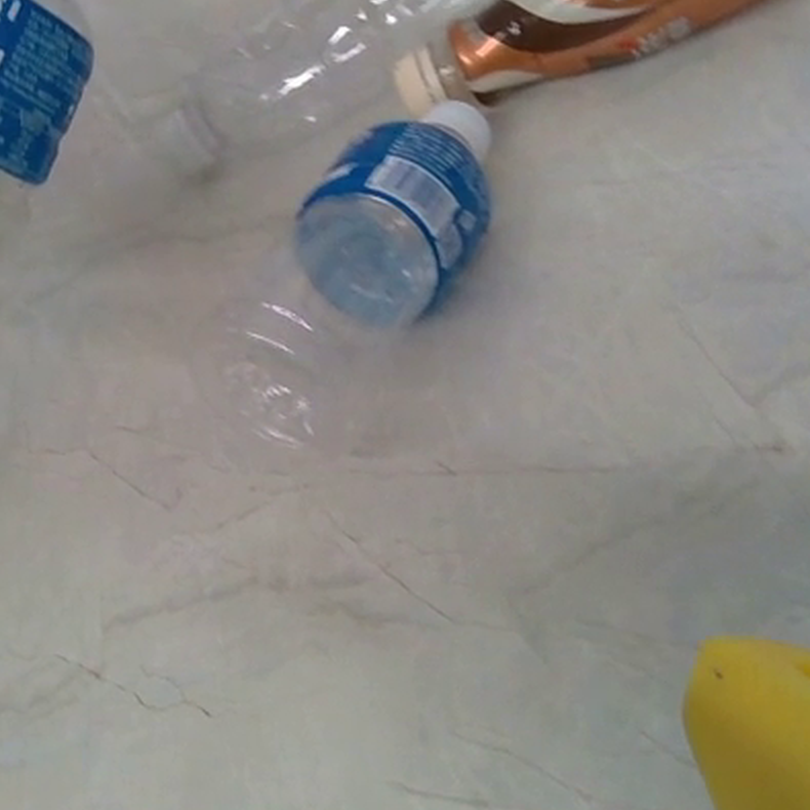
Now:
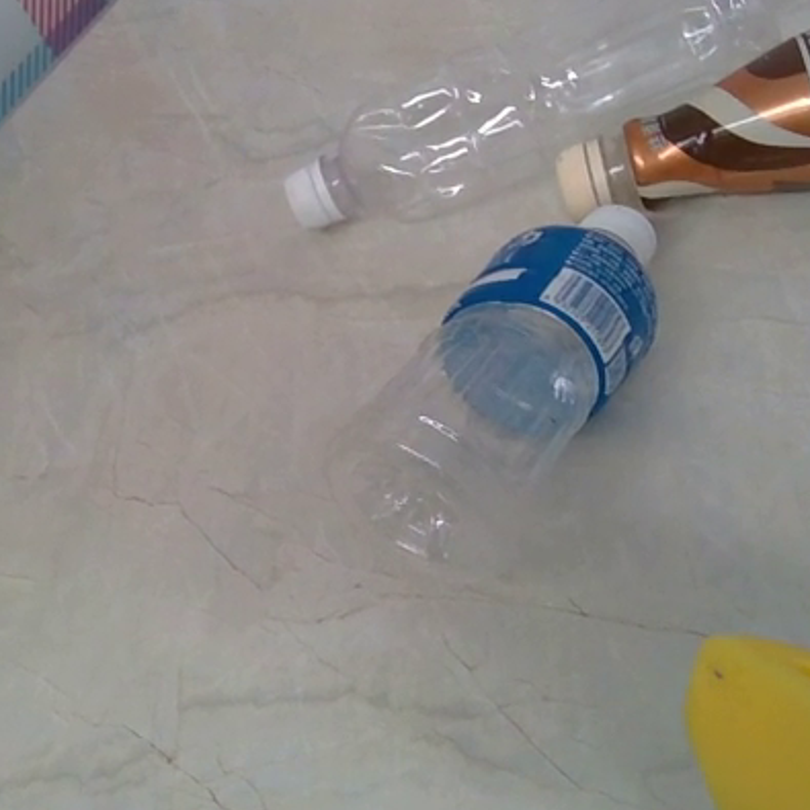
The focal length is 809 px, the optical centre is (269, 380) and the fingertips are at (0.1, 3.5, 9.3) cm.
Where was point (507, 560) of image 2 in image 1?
[380, 438]
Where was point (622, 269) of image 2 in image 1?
[444, 151]
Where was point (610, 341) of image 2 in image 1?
[437, 216]
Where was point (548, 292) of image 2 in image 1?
[372, 178]
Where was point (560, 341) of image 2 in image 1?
[389, 221]
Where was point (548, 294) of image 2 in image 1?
[372, 180]
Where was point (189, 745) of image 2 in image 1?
[114, 658]
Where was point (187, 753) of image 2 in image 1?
[113, 666]
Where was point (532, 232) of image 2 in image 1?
[365, 133]
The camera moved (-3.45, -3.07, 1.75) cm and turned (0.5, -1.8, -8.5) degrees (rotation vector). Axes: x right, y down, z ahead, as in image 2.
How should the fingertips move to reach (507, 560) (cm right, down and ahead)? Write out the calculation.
Match in image 1: (380, 438)
Lens distortion: small
With the camera's turn undone = (380, 438) rotated by (-0.5, 1.8, 8.5) degrees = (396, 463)
Shift in x = 396 - 507 = -111 px
Pixels from centre = 396 - 269 = 127 px
Depth = (focal length * move right - pixels from centre * move ahead) / shift = (809 * (-3.45) - 127 * 1.75) / (-111) = (-2791.05 - 222.25) / (-111) = -3013.3 / (-111) = 27.1 cm
Right of the camera = (x - centre x) * depth / focal length = (507 - 269) * 27.1 / 809 = 8.0 cm
Down from the camera = (y - centre y) * depth / focal length = (560 - 380) * 27.1 / 809 = 6.0 cm
From the fingertips = (right, down, depth) - fingertips = (8.0, 6.0, 27.1) - (0.1, 3.5, 9.3) = (7.9, 2.5, 17.8) cm
Between the fingers? no
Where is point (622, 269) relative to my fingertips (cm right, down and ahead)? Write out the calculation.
Match in image 1: (444, 151)
Lens distortion: small
With the camera's turn undone = (444, 151) rotated by (-0.5, 1.8, 8.5) degrees = (502, 187)
Shift in x = 502 - 622 = -120 px
Pixels from centre = 502 - 269 = 233 px
Depth = (focal length * move right - pixels from centre * move ahead) / shift = (809 * (-3.45) - 233 * 1.75) / (-120) = (-2791.05 - 407.75) / (-120) = -3198.8 / (-120) = 26.7 cm
Right of the camera = (x - centre x) * depth / focal length = (622 - 269) * 26.7 / 809 = 11.7 cm
Down from the camera = (y - centre y) * depth / focal length = (269 - 380) * 26.7 / 809 = -3.7 cm
From the fingertips = (right, down, depth) - fingertips = (11.7, -3.7, 26.7) - (0.1, 3.5, 9.3) = (11.6, -7.2, 17.4) cm
Between the fingers? no
